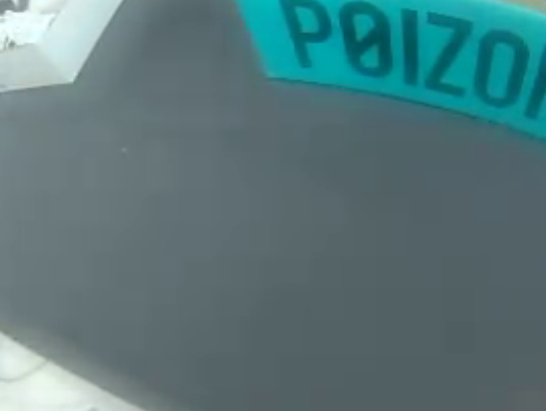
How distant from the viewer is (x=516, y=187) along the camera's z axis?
39.7 cm

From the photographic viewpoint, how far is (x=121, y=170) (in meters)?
0.510

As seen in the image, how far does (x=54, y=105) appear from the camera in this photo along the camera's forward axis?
2.005ft

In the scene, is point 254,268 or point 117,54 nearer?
point 254,268

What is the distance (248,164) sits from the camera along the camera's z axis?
0.471 meters

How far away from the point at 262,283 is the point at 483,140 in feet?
0.934

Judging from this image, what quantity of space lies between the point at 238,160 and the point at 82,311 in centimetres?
24.2

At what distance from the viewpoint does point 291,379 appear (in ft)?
1.181

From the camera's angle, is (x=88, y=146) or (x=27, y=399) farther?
(x=27, y=399)

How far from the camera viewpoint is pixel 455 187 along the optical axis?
16.14 inches

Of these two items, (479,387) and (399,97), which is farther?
(399,97)

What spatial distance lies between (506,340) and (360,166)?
0.720 feet

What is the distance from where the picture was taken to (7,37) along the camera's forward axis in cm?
62.2

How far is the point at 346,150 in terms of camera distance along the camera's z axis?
0.453 metres

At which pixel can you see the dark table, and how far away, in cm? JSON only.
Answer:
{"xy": [344, 268], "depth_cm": 39.7}

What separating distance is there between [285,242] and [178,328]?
13.4cm

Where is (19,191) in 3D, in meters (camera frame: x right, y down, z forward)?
(-0.358, -0.033, 0.545)

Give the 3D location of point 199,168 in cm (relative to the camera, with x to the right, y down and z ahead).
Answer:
(-8.2, -4.2, 48.2)
